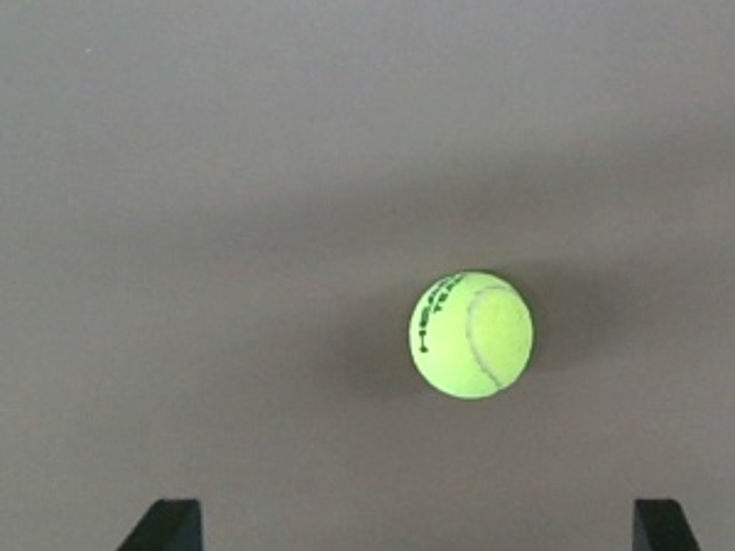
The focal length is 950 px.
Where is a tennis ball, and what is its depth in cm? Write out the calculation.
Position in the image: (474, 331)
Edges: (471, 273), (471, 397)
Size in pixels = 397 − 273 = 124 px
Physical size ≈ 6.4 cm
Distance = focal length × physical size / size in pixels = 950 × 6.4 / 124 = 49.0 cm
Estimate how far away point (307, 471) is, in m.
0.551
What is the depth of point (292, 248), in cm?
52.4
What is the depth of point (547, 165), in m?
0.517
